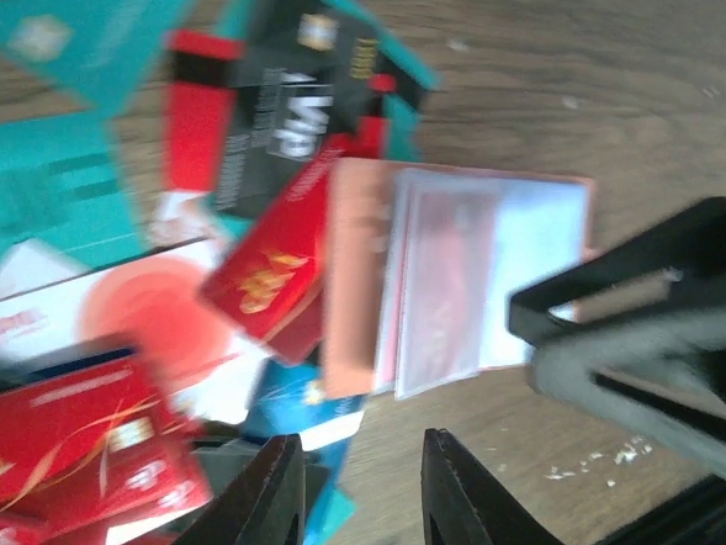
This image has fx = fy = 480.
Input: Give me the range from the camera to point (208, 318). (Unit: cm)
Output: 19
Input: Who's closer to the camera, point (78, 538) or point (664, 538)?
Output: point (78, 538)
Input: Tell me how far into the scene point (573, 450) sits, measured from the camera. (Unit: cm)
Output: 31
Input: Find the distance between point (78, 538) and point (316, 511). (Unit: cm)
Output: 10
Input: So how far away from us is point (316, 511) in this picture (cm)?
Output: 22
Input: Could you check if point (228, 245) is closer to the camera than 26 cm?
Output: Yes.
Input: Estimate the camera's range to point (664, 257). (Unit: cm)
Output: 15
